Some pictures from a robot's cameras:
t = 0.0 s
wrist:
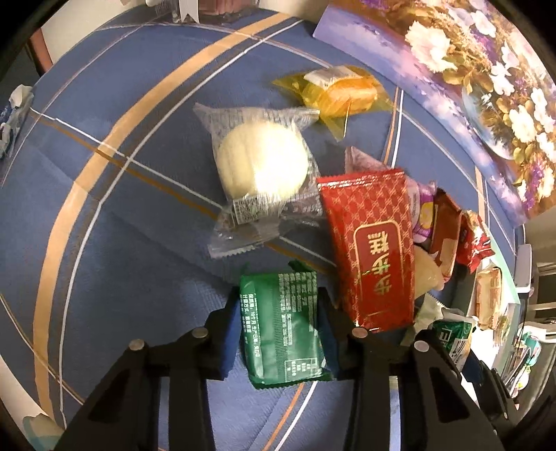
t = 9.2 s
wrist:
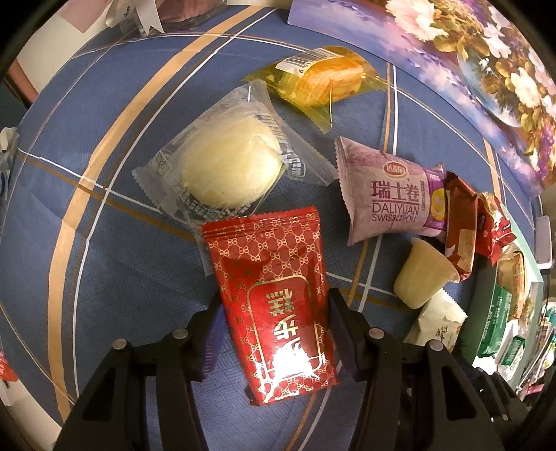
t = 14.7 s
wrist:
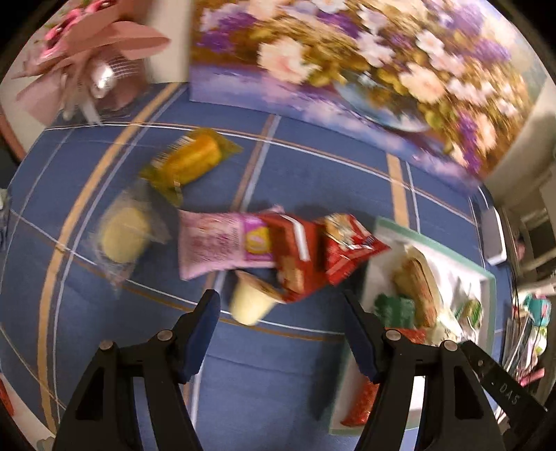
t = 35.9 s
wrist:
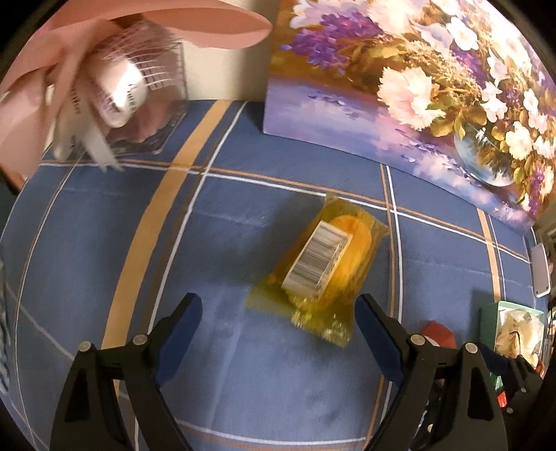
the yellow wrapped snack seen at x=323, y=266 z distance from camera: 12.6 cm
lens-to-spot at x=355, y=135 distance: 21.1 cm
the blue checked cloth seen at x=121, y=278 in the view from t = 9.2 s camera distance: 11.5 cm
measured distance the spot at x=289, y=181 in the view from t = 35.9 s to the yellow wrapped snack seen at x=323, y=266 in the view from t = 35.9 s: 10.9 cm
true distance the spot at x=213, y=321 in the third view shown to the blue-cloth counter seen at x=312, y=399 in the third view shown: 14.7 cm
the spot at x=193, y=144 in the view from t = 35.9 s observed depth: 21.9 cm
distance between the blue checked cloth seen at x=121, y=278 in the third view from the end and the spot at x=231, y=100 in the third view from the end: 13.2 cm
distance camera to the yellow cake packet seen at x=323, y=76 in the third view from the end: 11.5 cm
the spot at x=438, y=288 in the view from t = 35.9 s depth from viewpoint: 16.9 cm
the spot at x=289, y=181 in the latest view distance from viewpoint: 20.5 cm
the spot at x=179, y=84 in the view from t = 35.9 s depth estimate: 20.2 cm
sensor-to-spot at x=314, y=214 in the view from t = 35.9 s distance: 19.1 cm
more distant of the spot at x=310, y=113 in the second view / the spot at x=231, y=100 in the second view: the spot at x=310, y=113 in the second view
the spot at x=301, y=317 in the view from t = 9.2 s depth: 10.6 cm
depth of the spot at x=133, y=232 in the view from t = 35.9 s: 16.6 cm
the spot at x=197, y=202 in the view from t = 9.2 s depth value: 10.6 cm
